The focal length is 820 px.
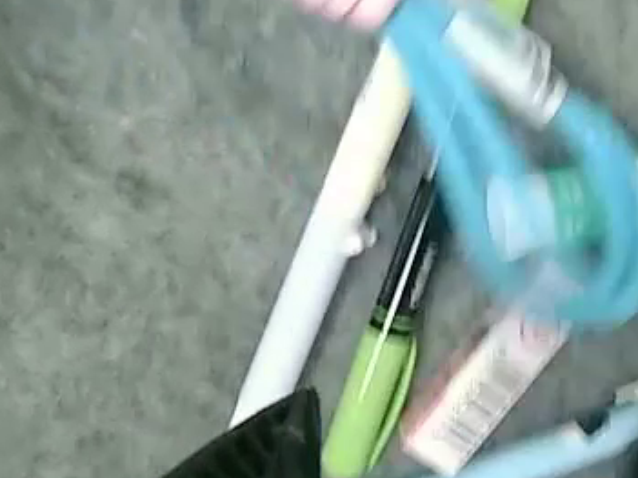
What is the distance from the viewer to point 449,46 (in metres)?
0.176

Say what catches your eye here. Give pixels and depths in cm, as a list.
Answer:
- white pen (346, 202): 19.4 cm
- light blue pen (617, 420): 20.5 cm
- green highlighter (408, 293): 19.8 cm
- blue loop strap (629, 231): 18.5 cm

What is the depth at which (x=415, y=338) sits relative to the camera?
0.202 metres

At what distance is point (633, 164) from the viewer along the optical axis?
186 mm

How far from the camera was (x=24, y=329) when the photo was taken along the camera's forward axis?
0.688 feet

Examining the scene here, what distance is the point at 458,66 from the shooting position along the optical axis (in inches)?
6.96

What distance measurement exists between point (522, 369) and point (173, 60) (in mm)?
110

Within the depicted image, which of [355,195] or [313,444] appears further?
[355,195]

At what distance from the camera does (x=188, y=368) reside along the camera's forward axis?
0.690 ft

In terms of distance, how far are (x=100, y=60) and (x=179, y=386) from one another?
0.081 m

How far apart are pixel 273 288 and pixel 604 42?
10.0 centimetres

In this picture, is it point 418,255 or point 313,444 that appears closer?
point 313,444

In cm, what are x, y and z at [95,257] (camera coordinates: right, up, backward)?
(-5.4, -0.5, -20.6)

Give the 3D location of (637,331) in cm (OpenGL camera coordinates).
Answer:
(8.3, -2.4, -20.7)

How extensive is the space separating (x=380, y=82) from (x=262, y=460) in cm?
10.2

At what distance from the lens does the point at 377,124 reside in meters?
0.190

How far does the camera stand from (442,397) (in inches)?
7.67
